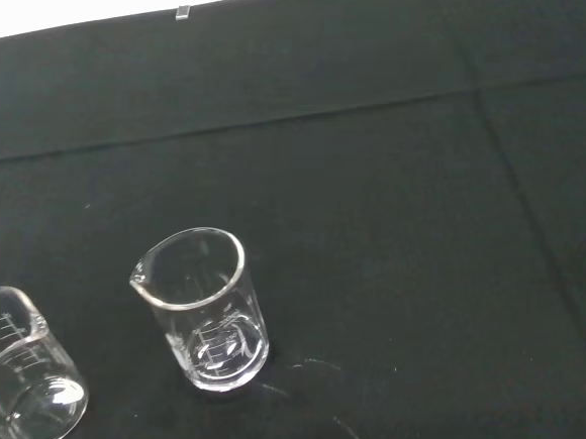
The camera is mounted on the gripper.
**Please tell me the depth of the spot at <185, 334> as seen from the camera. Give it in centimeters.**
38.1 cm

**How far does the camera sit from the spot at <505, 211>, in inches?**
19.9 in

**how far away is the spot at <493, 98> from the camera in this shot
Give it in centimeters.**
62.1 cm

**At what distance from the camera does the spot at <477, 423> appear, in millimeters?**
380 mm

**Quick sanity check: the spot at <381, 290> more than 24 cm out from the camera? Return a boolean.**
true

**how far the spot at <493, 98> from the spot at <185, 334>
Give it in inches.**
16.1 in

